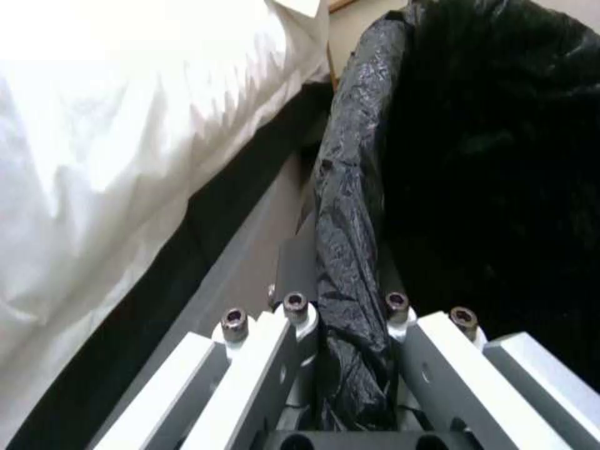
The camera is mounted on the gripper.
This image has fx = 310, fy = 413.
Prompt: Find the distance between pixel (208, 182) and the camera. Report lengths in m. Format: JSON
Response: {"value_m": 0.525}

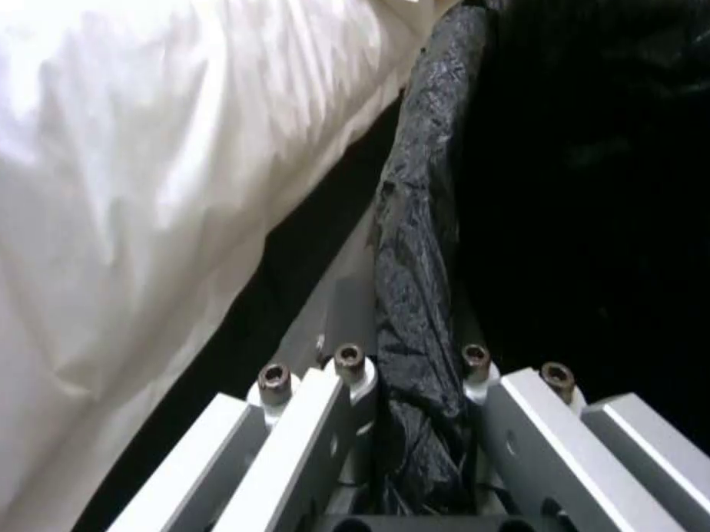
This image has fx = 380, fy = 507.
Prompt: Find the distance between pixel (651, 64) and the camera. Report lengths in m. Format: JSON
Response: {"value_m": 0.151}

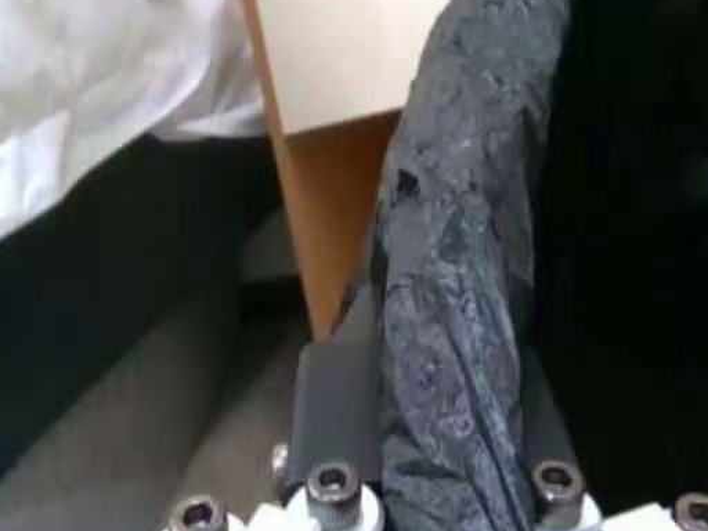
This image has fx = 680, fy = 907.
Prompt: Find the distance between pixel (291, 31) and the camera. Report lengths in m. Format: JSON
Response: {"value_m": 0.585}

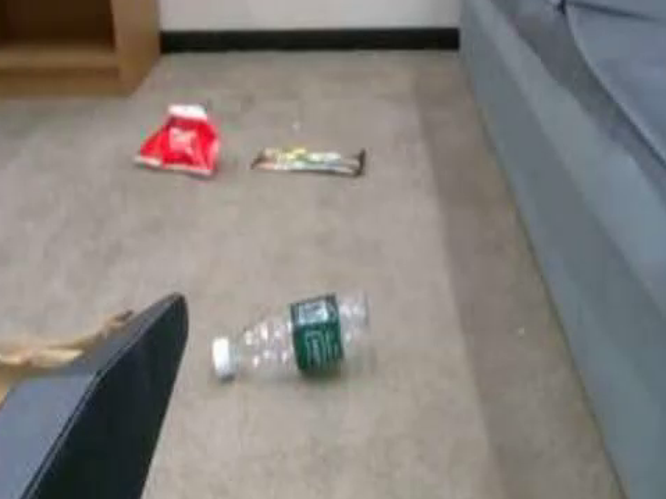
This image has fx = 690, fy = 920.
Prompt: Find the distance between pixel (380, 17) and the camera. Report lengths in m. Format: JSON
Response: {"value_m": 1.871}

